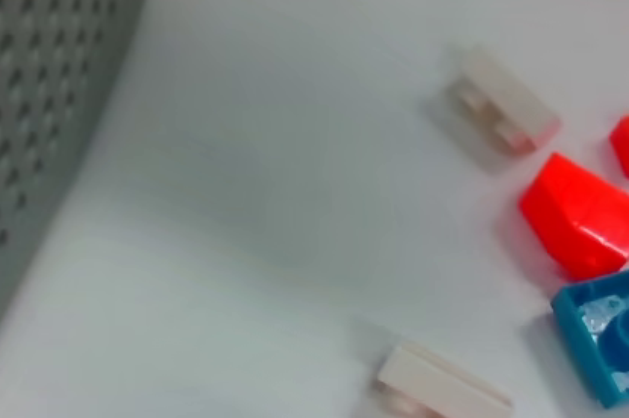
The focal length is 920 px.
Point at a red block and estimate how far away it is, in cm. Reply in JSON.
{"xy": [590, 224], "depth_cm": 23.9}
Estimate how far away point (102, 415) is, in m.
0.22
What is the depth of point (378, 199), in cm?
25.3
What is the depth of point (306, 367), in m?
0.23
